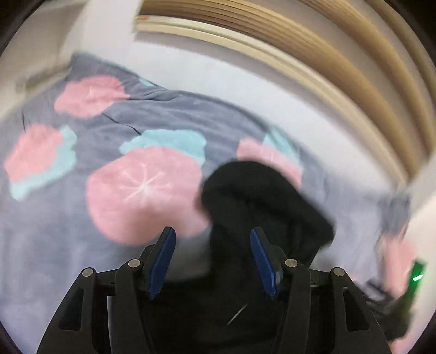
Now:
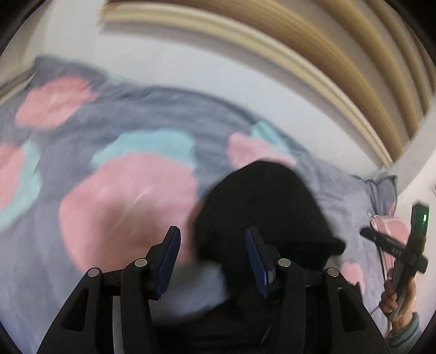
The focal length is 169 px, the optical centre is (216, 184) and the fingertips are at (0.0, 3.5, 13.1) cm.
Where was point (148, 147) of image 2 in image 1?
[167, 143]
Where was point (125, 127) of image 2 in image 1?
[150, 125]
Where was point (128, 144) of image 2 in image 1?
[150, 139]
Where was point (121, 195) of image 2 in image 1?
[140, 176]
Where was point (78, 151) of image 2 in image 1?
[109, 139]
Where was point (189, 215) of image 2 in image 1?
[193, 200]
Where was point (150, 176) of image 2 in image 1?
[165, 165]
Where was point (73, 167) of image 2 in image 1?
[102, 151]
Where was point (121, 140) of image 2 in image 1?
[145, 134]
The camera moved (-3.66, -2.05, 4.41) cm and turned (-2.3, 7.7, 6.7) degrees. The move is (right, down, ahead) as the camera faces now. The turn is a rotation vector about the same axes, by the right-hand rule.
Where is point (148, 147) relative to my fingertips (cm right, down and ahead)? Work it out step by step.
In image 1: (167, 143)
Lens distortion: too large to triangulate
Estimated depth: about 25.6 cm
Right of the camera: about -11.1 cm
Down from the camera: about -6.1 cm
From the fingertips = (right, down, depth) - fingertips = (-11.1, -6.1, 25.6) - (0.0, 3.5, 13.1) = (-11.1, -9.6, 12.5) cm
Between the fingers? no
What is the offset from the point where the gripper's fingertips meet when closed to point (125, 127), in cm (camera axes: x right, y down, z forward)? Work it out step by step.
In image 1: (150, 125)
Lens distortion: too large to triangulate
Estimated depth: about 25.9 cm
Right of the camera: about -16.3 cm
Down from the camera: about -10.3 cm
From the fingertips = (right, down, depth) - fingertips = (-16.3, -10.3, 25.9) - (0.0, 3.5, 13.1) = (-16.3, -13.8, 12.8) cm
Between the fingers? no
